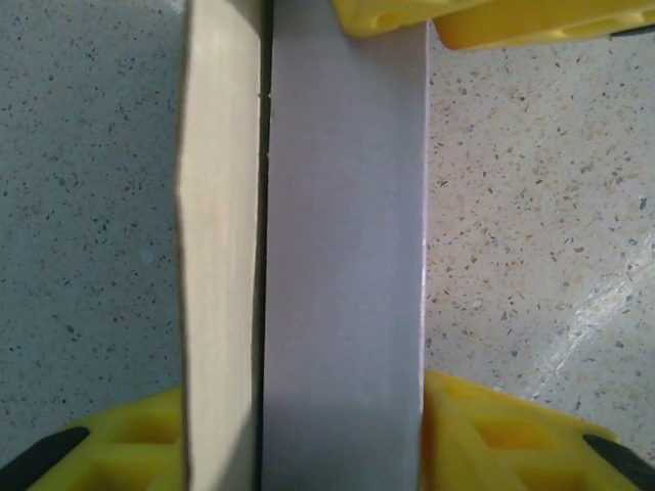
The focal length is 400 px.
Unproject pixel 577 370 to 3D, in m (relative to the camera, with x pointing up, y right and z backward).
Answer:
(-0.058, 0.115, -0.182)

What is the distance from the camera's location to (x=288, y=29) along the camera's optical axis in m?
0.07

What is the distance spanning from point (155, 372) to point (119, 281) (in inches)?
2.14

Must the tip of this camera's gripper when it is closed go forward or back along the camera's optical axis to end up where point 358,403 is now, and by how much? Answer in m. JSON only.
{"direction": "back", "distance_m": 0.020}

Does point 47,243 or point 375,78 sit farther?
point 47,243

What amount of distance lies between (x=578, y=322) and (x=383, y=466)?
0.15m

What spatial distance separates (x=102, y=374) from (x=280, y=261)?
0.20 meters

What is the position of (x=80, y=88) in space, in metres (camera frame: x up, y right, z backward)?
(0.091, -0.144, -0.230)

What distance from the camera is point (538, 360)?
184 mm

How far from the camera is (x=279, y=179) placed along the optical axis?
0.07 m

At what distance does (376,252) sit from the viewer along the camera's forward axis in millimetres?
74

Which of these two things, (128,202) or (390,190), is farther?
(128,202)

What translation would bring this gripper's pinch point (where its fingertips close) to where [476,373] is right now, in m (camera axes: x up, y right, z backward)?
(-0.027, 0.070, -0.096)

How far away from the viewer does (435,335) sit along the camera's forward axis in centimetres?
19.3

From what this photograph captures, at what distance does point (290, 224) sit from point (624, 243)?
0.582 feet

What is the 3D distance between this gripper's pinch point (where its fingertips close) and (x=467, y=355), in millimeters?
118

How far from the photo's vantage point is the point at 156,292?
0.22 m

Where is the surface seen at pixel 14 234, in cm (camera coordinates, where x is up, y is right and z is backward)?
(0.6, -18.6, -23.5)

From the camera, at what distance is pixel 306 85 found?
74 millimetres

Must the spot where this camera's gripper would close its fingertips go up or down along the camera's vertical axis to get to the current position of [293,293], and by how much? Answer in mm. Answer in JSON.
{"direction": "up", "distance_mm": 25}

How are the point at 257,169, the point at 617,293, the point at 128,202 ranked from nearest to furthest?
the point at 257,169
the point at 617,293
the point at 128,202

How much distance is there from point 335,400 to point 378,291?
0.85 inches

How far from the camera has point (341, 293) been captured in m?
0.07

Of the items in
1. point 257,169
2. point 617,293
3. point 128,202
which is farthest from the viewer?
point 128,202

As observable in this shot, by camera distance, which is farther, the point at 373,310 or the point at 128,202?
the point at 128,202

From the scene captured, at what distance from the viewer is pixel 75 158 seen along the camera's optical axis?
22.9cm
